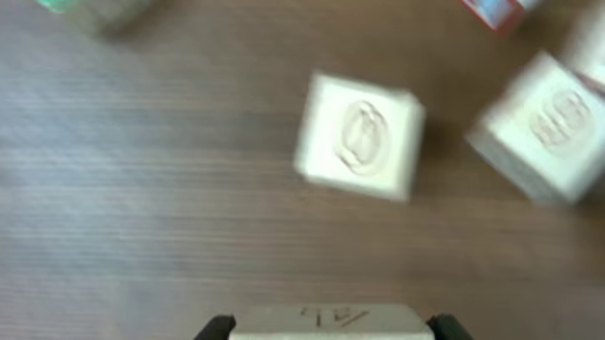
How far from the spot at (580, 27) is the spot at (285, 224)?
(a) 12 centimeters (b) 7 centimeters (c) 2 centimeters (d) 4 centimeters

(a) 12 centimeters

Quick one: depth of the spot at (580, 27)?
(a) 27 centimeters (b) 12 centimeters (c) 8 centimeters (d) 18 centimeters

(d) 18 centimeters

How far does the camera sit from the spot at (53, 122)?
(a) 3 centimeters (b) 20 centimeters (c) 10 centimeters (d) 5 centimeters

(b) 20 centimeters

